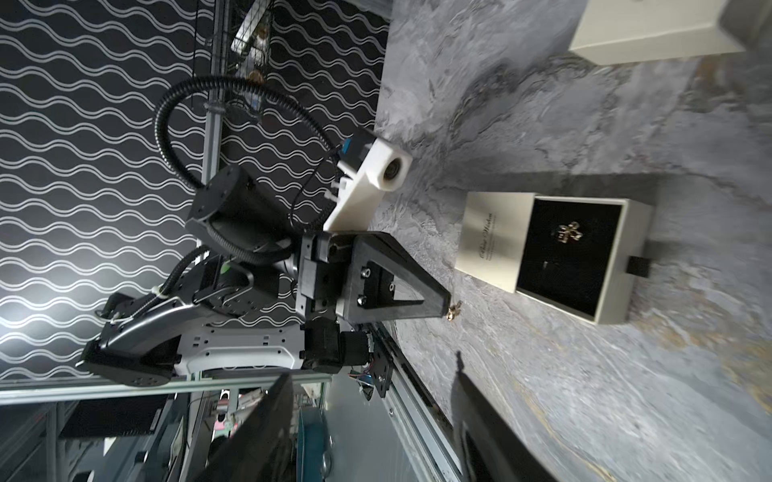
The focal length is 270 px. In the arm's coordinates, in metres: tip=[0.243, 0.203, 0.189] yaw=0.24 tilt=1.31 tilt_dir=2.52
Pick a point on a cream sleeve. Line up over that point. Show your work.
Cream sleeve: pixel (489, 238)
Where the gripper would land: (663, 374)
Error right in the image: about -0.079 m
Error up in the image: about 0.101 m
Image right, in the arm's axes = (cos(yaw), sin(yaw)) = (cos(0.24), sin(0.24)) = (0.971, 0.238)
Image up, in the arm's axes = (-sin(yaw), cos(yaw)) = (-0.238, 0.971)
Move = error right * image right + error up * image up = -0.079 * (0.971, 0.238) + 0.101 * (-0.238, 0.971) = (-0.101, 0.079) m
Target = tip + move = (0.243, 0.203) + (-0.101, 0.079) = (0.142, 0.282) m
Length of the move = sqrt((-0.101)^2 + 0.079^2) = 0.128 m
Already lined up (within 0.02 m)? 0.128 >= 0.02, so no
